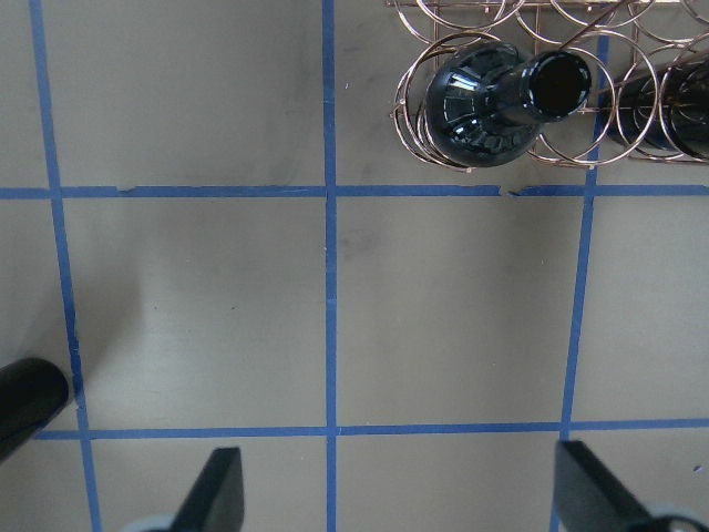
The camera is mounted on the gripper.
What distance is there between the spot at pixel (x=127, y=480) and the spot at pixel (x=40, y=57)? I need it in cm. 40.7 centimetres
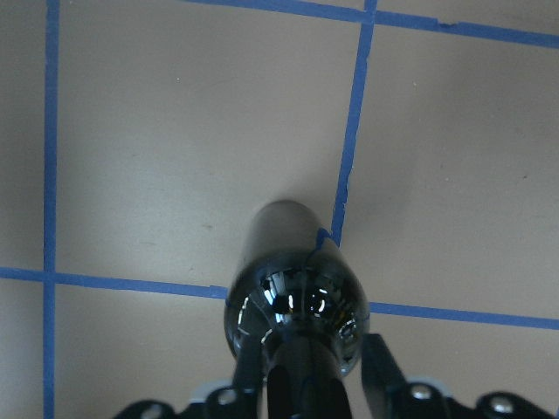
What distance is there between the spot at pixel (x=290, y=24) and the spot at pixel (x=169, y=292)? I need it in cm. 24.4 centimetres
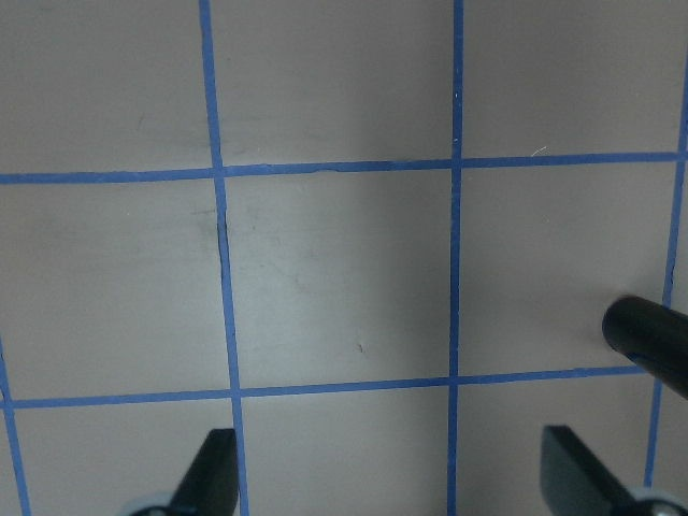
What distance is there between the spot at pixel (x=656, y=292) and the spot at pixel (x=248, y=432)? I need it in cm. 47.9 centimetres
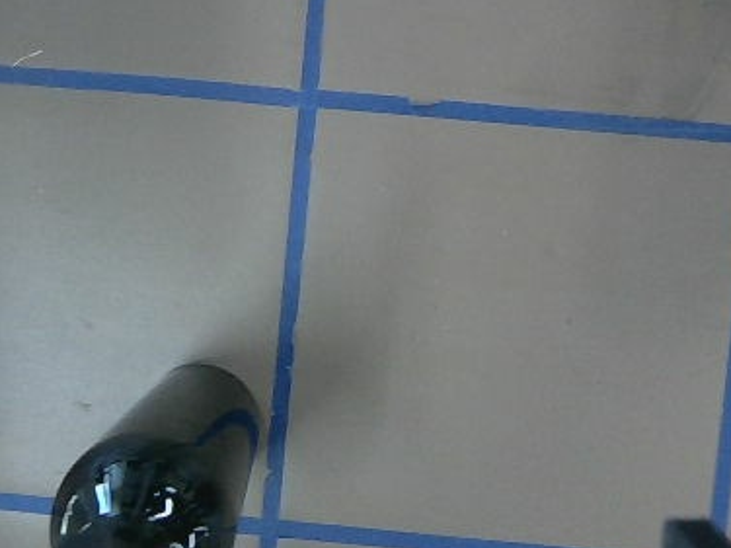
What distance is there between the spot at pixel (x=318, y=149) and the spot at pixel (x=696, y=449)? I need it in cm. 26.4 centimetres
